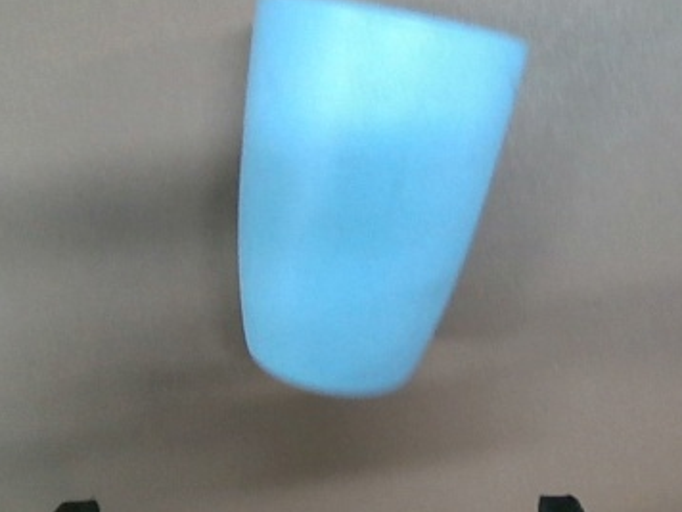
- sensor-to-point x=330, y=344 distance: 8.3 inches
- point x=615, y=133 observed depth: 9.7 inches
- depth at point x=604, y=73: 9.6 inches
